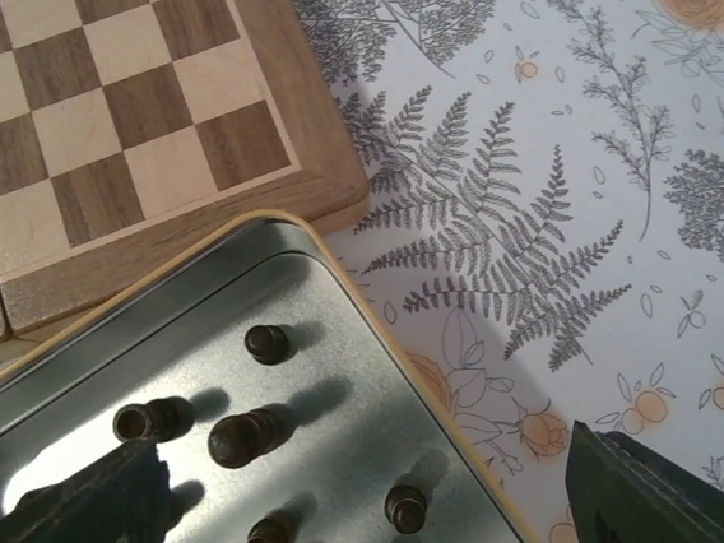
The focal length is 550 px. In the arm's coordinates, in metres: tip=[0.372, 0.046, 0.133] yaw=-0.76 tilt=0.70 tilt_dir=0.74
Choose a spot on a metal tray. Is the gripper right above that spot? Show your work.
Metal tray: pixel (153, 346)
Going straight down, the gripper lands at: (365, 440)
Gap right in the picture ≈ -0.085 m
Gap up in the picture ≈ 0.036 m
Picture right, in the arm's axes = (cos(yaw), sin(yaw)) = (cos(-0.76), sin(-0.76)) = (0.725, -0.689)
Picture up, in the arm's axes = (-sin(yaw), cos(yaw)) = (0.689, 0.725)
Move = gap right · picture right + gap up · picture up = -0.085 · (0.725, -0.689) + 0.036 · (0.689, 0.725) = (-0.037, 0.085) m
Target = tip + move = (0.372, 0.046) + (-0.037, 0.085) = (0.335, 0.131) m
Length of the move = √((-0.037)² + 0.085²) = 0.093 m
Lined up (within 0.02 m)? 0.093 ≥ 0.02, so no
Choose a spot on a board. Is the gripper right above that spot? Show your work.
Board: pixel (105, 89)
Going straight down, the gripper lands at: (365, 440)
Gap right in the picture ≈ -0.106 m
Gap up in the picture ≈ 0.136 m
Picture right, in the arm's axes = (cos(yaw), sin(yaw)) = (cos(-0.76), sin(-0.76)) = (0.725, -0.689)
Picture up, in the arm's axes = (-sin(yaw), cos(yaw)) = (0.689, 0.725)
Move = gap right · picture right + gap up · picture up = -0.106 · (0.725, -0.689) + 0.136 · (0.689, 0.725) = (0.017, 0.172) m
Target = tip + move = (0.372, 0.046) + (0.017, 0.172) = (0.389, 0.218) m
Length of the move = √(0.017² + 0.172²) = 0.173 m
Lined up (within 0.02 m)? 0.173 ≥ 0.02, so no
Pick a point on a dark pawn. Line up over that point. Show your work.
Dark pawn: pixel (265, 338)
Going straight down, the gripper lands at: (365, 440)
Gap right in the picture ≈ -0.037 m
Gap up in the picture ≈ 0.036 m
Picture right, in the arm's axes = (cos(yaw), sin(yaw)) = (cos(-0.76), sin(-0.76)) = (0.725, -0.689)
Picture up, in the arm's axes = (-sin(yaw), cos(yaw)) = (0.689, 0.725)
Move = gap right · picture right + gap up · picture up = -0.037 · (0.725, -0.689) + 0.036 · (0.689, 0.725) = (-0.002, 0.052) m
Target = tip + move = (0.372, 0.046) + (-0.002, 0.052) = (0.370, 0.098) m
Length of the move = √((-0.002)² + 0.052²) = 0.052 m
Already lined up (within 0.02 m)? 0.052 ≥ 0.02, so no
